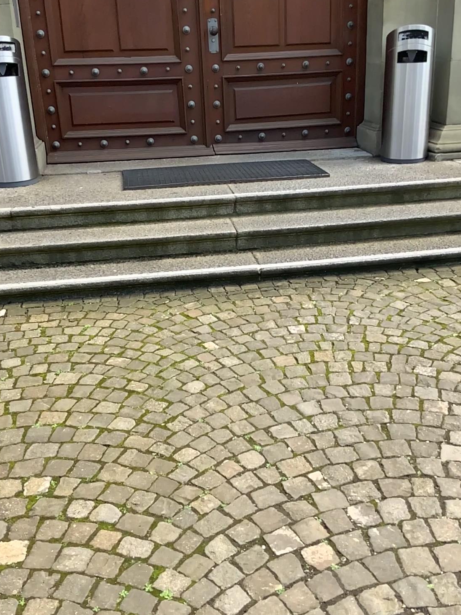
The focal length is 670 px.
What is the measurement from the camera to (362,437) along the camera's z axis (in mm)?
2490

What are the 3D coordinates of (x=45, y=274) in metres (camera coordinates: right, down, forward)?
(-1.09, -0.20, 3.98)

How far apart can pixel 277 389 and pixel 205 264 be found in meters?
1.42

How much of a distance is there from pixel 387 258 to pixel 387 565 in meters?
2.43

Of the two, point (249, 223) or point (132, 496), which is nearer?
point (132, 496)

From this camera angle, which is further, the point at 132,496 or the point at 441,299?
the point at 441,299

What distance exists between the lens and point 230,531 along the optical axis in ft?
6.78

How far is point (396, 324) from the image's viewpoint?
3372 millimetres

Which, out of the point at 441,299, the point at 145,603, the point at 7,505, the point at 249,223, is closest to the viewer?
the point at 145,603

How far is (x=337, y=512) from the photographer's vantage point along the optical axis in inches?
83.8

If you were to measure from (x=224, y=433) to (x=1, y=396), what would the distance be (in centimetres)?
99

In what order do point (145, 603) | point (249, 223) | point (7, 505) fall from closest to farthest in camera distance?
point (145, 603) → point (7, 505) → point (249, 223)

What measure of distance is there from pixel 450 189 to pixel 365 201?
1.95ft

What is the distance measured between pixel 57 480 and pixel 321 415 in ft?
3.31

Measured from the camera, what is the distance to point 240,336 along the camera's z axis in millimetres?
3322

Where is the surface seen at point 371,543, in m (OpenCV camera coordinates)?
(0.41, 0.69, 1.99)

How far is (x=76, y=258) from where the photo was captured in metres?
4.11

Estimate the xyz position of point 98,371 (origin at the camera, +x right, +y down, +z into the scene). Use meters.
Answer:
(-0.59, 0.28, 3.03)

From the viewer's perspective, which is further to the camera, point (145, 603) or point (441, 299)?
point (441, 299)

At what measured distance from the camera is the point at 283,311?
11.8ft

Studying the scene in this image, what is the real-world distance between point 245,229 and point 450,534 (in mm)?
2654

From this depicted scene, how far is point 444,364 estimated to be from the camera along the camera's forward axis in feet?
9.69

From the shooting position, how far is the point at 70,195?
4.52m
